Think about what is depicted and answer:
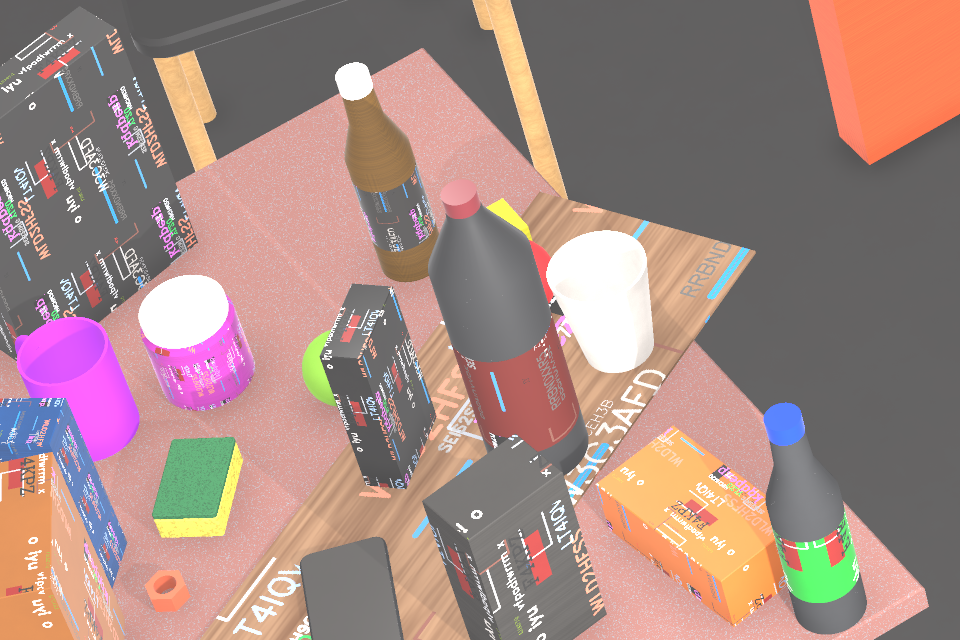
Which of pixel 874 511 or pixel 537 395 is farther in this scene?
pixel 874 511

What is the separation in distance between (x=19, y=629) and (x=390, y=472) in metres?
0.40

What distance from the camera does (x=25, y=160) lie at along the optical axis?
12.445 ft

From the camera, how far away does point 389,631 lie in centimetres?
358.7

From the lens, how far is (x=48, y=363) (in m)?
3.83

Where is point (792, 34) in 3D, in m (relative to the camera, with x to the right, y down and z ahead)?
(0.386, -0.353, 5.307)

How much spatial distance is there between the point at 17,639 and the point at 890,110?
74.70 inches

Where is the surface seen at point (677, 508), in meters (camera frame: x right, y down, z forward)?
(0.163, 0.156, 3.546)

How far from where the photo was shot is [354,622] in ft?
11.82

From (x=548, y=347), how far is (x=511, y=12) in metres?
1.40

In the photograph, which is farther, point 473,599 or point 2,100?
point 2,100

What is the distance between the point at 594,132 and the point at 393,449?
1.64 m

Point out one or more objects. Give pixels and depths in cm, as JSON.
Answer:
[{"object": "cup", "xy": [605, 298], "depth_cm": 377.0}, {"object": "mug", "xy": [81, 379], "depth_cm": 375.2}]

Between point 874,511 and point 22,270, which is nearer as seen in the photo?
point 22,270

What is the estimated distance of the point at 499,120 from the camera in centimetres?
531.8

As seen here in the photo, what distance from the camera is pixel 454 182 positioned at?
3.50m

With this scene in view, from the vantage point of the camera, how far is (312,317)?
3887 millimetres

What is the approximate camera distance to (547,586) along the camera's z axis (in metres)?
3.49
